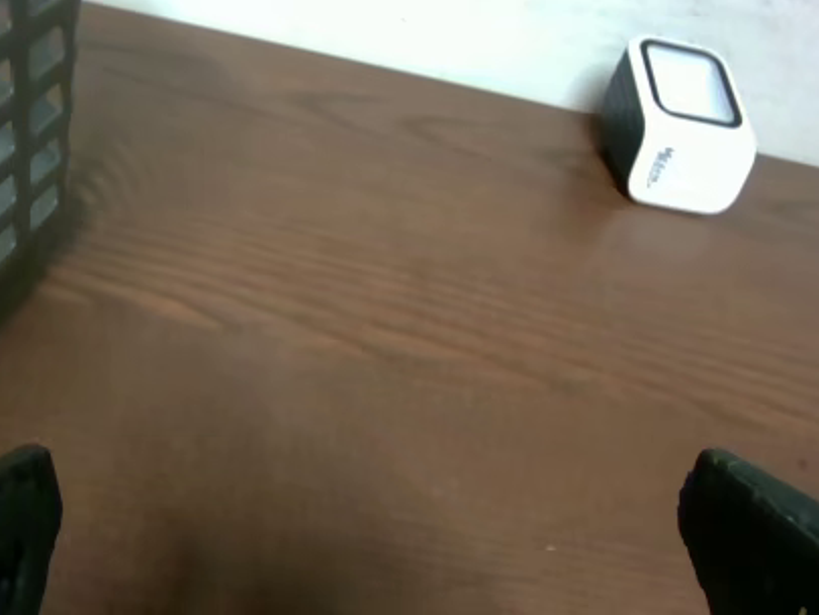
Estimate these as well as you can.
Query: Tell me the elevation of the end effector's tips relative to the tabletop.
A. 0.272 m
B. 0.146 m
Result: B. 0.146 m
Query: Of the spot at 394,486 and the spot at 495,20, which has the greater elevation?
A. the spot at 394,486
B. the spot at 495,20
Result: B. the spot at 495,20
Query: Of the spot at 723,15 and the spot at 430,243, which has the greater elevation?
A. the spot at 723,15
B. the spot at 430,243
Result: A. the spot at 723,15
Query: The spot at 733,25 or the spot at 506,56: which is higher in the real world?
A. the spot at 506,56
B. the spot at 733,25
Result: B. the spot at 733,25
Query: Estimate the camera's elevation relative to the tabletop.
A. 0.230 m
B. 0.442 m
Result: A. 0.230 m
